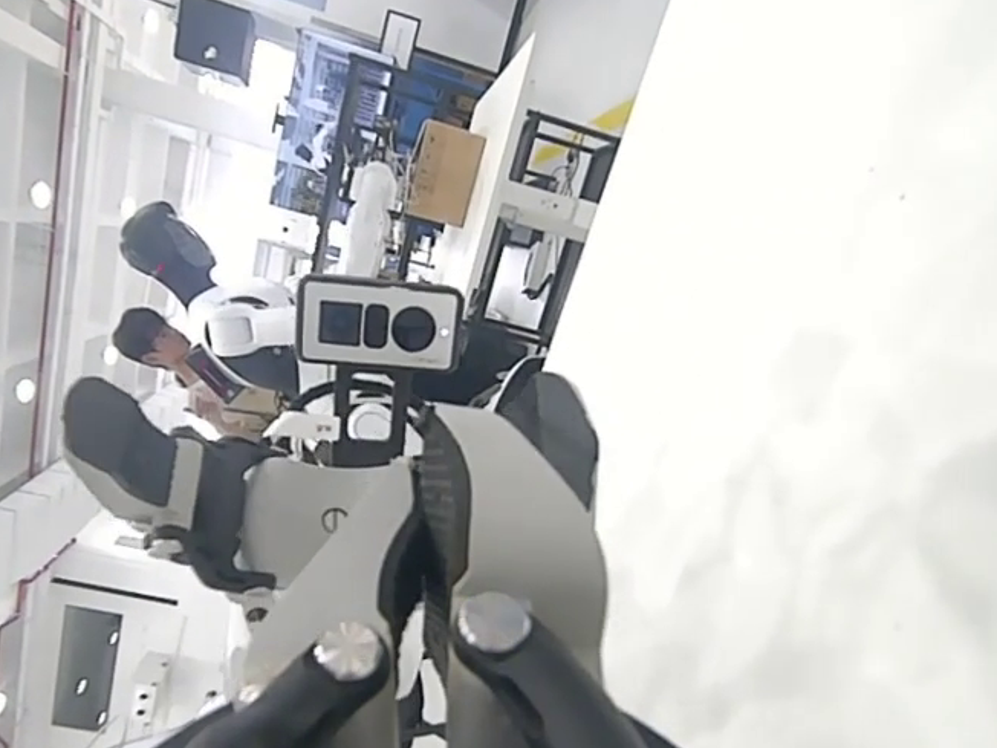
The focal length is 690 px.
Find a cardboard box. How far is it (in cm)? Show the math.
Position in the image: (448, 155)
Endpoints: (432, 221), (455, 127)
Apparent span = √((455 - 432)² + (221 - 127)²) = 97 px
Physical span ≈ 23.0 cm
Depth = focal length · physical span / apparent span = 690 · 23.0 / 97 = 163.6 cm
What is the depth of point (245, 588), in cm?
21.5
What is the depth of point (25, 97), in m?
4.495
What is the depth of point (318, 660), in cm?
8.2
